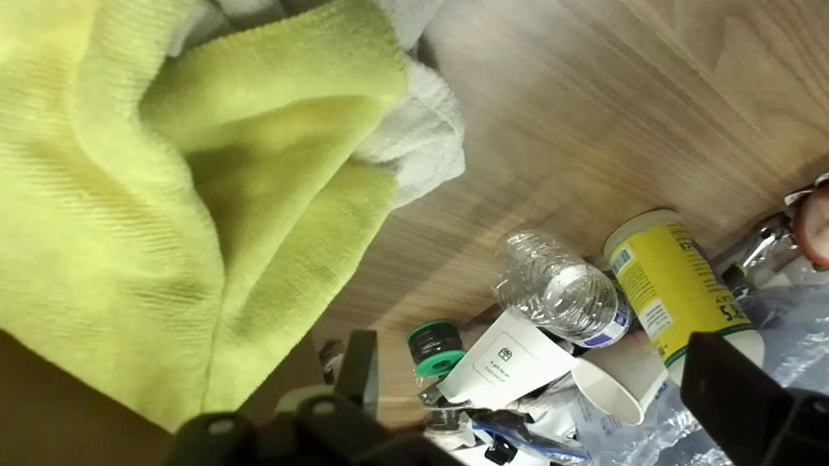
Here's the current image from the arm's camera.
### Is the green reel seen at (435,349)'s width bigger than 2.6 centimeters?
Yes

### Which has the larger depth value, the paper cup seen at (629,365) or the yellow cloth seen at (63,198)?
Of the paper cup seen at (629,365) and the yellow cloth seen at (63,198), the one with the larger depth is the paper cup.

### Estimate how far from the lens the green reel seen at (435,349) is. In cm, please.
The green reel seen at (435,349) is at a depth of 49 centimeters.

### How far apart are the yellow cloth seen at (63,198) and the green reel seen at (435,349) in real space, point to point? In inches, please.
The distance separating the yellow cloth seen at (63,198) and the green reel seen at (435,349) is roughly 14 inches.

